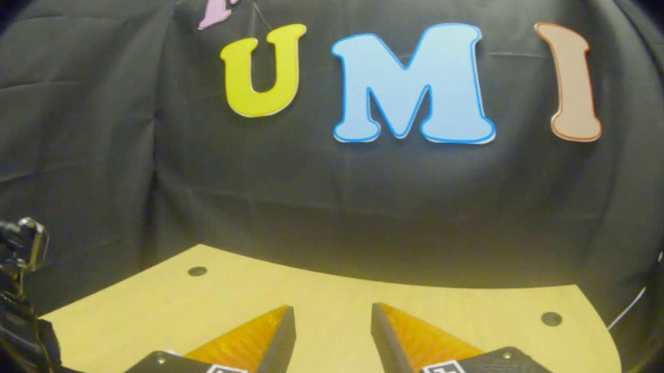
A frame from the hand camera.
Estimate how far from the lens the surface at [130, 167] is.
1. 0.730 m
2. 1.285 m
1
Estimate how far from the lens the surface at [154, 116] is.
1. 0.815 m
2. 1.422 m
1
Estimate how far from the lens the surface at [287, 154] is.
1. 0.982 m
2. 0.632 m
2
